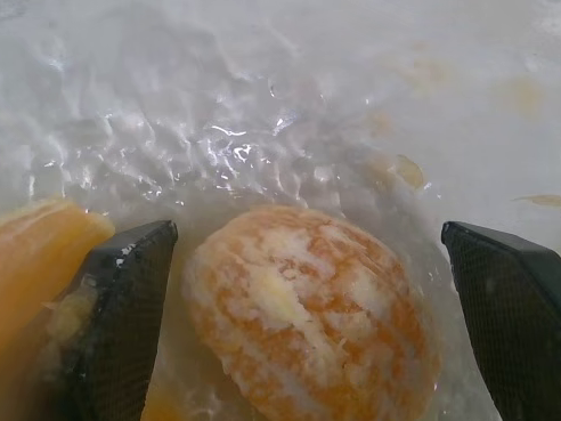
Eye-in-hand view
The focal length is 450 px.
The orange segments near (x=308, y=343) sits 77 millimeters from the camera.
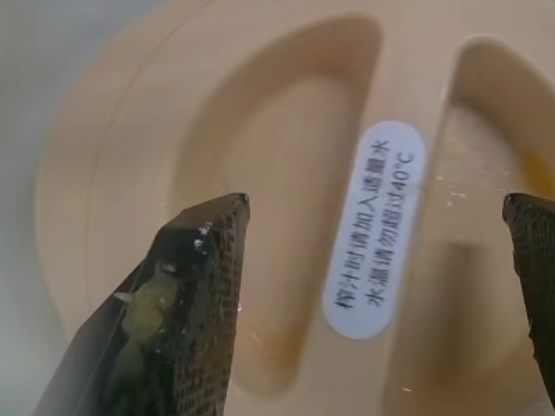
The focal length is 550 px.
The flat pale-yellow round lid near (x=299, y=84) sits 117 millimeters from the camera.
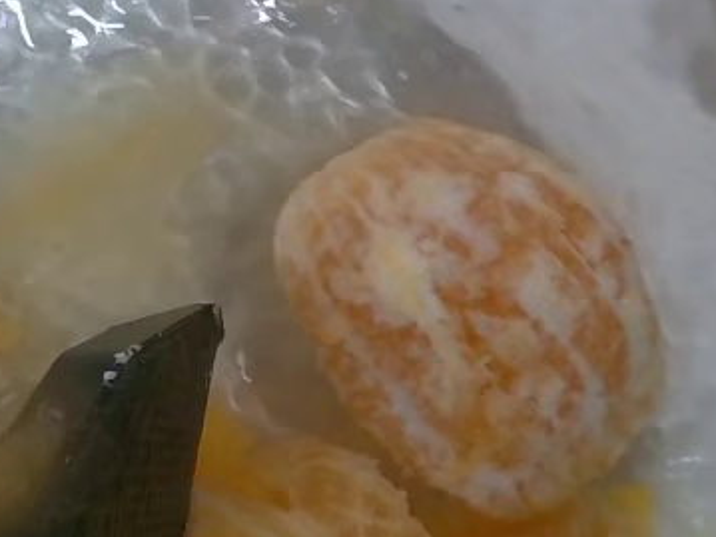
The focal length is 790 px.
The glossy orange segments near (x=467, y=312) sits 97 millimeters from the camera.
